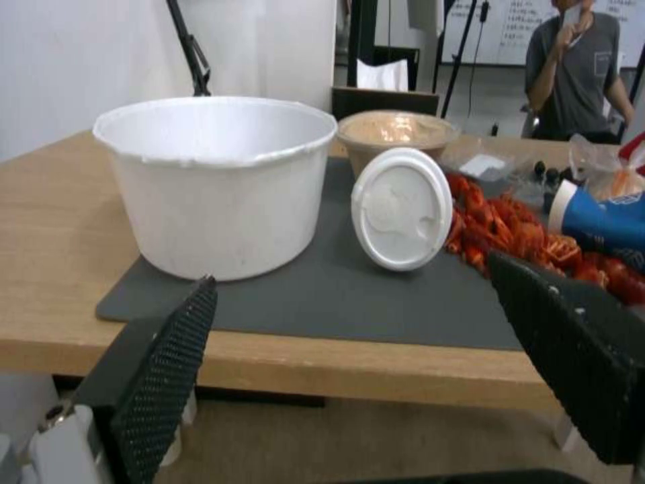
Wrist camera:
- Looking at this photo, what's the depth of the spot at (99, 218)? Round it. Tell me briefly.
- Depth: 0.39m.
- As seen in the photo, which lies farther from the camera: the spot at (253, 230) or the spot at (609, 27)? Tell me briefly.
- The spot at (609, 27), it's more distant.
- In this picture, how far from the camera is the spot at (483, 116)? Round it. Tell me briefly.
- 2.73m.
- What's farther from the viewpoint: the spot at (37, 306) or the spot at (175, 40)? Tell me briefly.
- I'd go with the spot at (175, 40).
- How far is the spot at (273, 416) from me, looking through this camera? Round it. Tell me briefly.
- I'd estimate 1.13m.
